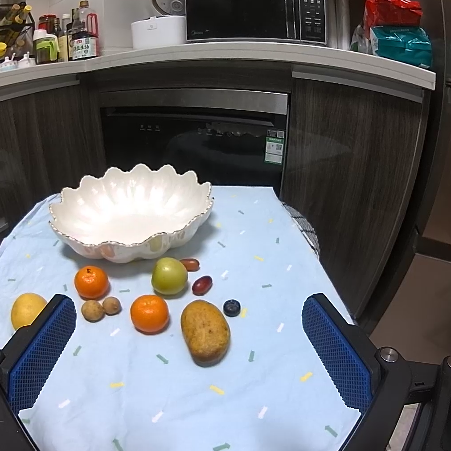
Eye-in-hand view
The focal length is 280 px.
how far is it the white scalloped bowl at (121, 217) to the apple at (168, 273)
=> Estimated: 23.0cm.
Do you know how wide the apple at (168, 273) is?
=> About 4.5cm across.
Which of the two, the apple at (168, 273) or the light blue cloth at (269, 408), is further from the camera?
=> Farther: the apple
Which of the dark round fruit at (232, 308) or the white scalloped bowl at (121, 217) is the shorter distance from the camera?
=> The dark round fruit.
